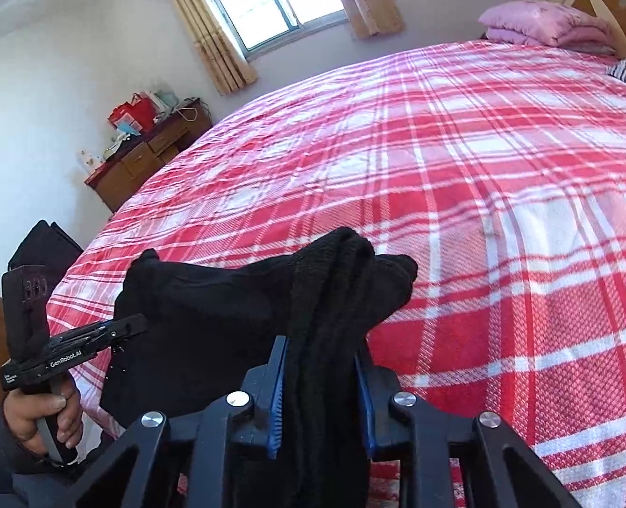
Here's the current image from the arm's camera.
Input: What's the range from the camera to the spot at pixel (285, 212)? Use a full sentence.
Output: The camera depth at the spot at pixel (285, 212) is 30.9 cm.
Input: How far back from the lens is the pants at (202, 320)? Use a full sentence.
Output: The pants at (202, 320) sit 17.5 cm from the camera.
Input: For this image, determine the depth of the spot at pixel (107, 232). Use a full sentence.
Output: Along the camera's viewing axis, the spot at pixel (107, 232) is 63.4 cm out.
Input: the depth at the wooden dresser at (146, 162)? Use a full sentence.
Output: The distance from the camera to the wooden dresser at (146, 162) is 183.8 cm.
Input: Does the camera see the spot at pixel (549, 161) from a shorter distance than the spot at pixel (164, 423)?
Output: no
